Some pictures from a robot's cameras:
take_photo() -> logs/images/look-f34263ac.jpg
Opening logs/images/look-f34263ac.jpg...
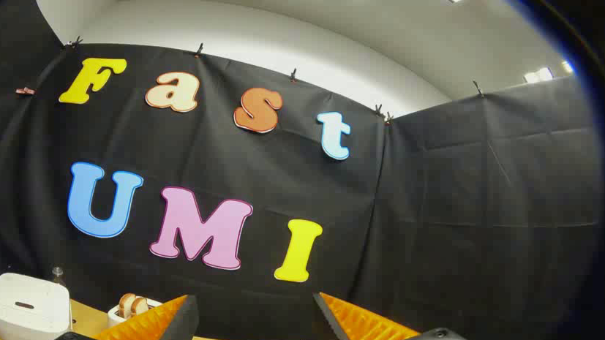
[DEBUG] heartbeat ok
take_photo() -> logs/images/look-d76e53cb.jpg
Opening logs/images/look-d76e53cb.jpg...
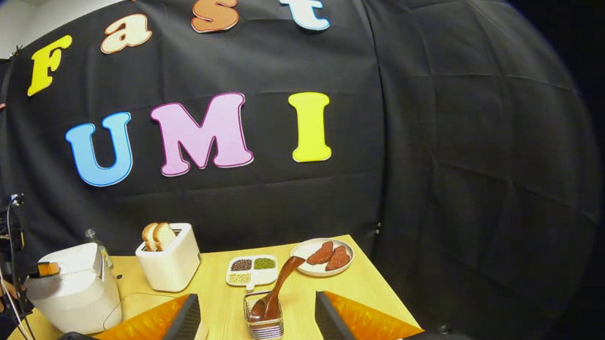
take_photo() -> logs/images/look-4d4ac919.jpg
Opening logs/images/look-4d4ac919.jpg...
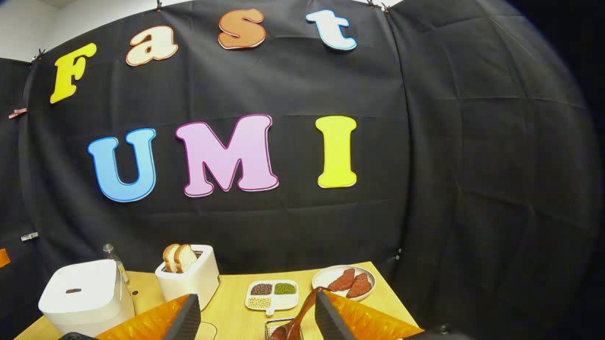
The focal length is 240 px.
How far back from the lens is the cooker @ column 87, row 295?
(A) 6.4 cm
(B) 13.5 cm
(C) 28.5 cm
(C) 28.5 cm
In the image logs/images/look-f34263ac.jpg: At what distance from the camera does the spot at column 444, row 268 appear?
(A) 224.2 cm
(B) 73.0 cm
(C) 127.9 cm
(B) 73.0 cm
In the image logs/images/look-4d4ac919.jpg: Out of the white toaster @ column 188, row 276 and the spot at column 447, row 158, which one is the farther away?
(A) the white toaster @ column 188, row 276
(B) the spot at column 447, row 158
(B) the spot at column 447, row 158
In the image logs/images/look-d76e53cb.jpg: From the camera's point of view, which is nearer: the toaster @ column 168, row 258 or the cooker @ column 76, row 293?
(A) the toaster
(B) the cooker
(B) the cooker
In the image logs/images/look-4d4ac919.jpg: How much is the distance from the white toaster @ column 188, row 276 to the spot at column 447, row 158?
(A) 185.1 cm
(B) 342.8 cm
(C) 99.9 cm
(C) 99.9 cm
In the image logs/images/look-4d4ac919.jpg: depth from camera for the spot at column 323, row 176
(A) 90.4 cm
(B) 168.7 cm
(A) 90.4 cm
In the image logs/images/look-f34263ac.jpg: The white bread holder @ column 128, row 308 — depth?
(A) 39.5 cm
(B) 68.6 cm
(A) 39.5 cm
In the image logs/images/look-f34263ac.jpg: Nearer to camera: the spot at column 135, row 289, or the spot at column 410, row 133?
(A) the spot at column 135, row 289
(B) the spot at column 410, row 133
(A) the spot at column 135, row 289
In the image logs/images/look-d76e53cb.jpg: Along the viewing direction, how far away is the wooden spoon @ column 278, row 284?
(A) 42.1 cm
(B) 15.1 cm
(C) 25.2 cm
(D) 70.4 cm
(A) 42.1 cm
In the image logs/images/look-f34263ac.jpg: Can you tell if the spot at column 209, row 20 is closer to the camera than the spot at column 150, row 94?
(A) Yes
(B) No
(B) No
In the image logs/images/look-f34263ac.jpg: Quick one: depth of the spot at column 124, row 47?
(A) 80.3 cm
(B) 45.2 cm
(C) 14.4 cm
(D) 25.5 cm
(A) 80.3 cm
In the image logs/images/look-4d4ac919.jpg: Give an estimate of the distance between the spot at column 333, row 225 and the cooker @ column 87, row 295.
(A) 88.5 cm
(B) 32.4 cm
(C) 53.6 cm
(A) 88.5 cm
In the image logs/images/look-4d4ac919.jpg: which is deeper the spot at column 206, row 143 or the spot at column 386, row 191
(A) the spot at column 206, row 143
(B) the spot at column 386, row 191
(B) the spot at column 386, row 191
